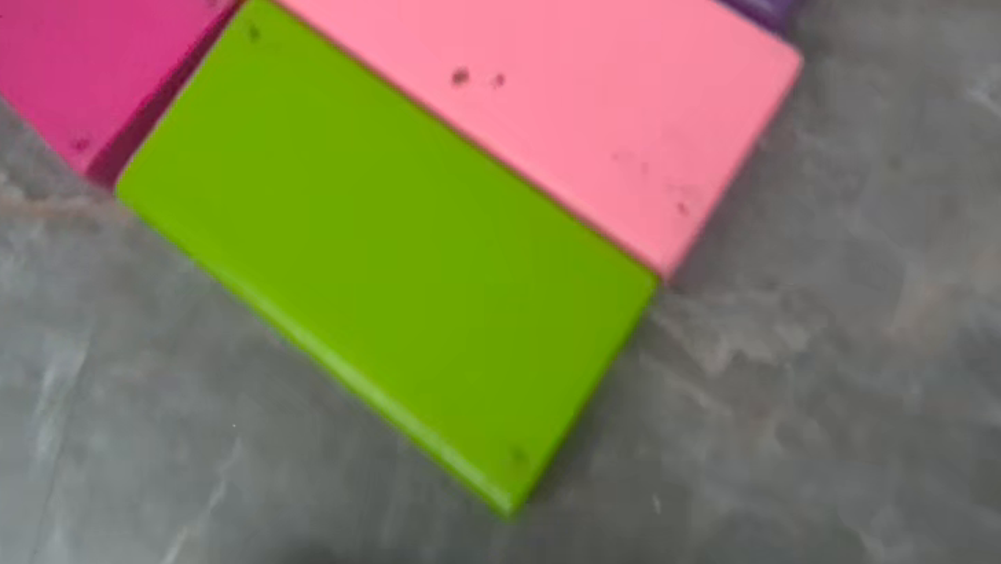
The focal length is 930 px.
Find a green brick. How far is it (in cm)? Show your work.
Pixel: (389, 244)
Edge pixels: (175, 104), (587, 402)
Span in the image = sqrt((587 - 175)**2 + (402 - 104)**2) = 508 px
Actual span ~ 5.9 cm
Distance = focal length * actual span / span in the image = 930 * 5.9 / 508 = 10.8 cm
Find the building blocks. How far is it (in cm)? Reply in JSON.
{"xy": [538, 30], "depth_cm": 11.0}
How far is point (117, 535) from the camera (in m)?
0.116
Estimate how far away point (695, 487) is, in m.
0.109
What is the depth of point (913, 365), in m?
0.109
